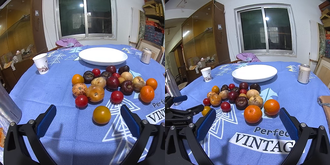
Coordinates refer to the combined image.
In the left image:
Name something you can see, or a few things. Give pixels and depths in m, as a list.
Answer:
- blue printed tablecloth [51, 88]: 0.248 m

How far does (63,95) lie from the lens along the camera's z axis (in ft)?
0.728

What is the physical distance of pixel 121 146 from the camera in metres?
0.094

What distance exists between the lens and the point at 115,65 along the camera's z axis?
0.329 metres

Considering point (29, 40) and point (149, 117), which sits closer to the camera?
point (149, 117)

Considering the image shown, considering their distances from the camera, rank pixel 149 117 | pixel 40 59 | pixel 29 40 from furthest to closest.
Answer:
pixel 29 40 → pixel 40 59 → pixel 149 117

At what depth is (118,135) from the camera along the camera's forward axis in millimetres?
115

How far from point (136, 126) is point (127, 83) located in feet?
0.531

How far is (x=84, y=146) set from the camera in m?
0.109

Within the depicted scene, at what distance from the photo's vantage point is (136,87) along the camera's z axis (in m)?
0.189

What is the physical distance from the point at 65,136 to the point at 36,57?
353mm

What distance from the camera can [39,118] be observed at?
7.2 cm

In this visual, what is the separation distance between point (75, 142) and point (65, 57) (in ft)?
1.520

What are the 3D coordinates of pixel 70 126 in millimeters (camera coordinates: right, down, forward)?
(-28, 93, 147)

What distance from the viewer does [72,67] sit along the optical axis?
0.353 meters

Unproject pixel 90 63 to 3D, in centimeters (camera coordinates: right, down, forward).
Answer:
(3.4, -8.2, 32.7)

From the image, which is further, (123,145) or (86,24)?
(86,24)

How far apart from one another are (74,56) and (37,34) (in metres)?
1.030
